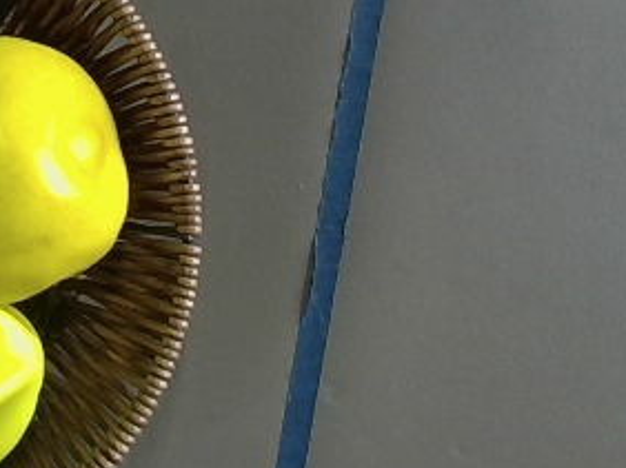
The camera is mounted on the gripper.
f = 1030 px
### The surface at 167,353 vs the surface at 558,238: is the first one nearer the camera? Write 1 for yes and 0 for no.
1

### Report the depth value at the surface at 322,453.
~14.6 inches

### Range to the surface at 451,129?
~14.2 inches

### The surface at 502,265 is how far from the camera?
~14.5 inches

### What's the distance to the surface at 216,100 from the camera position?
~13.7 inches

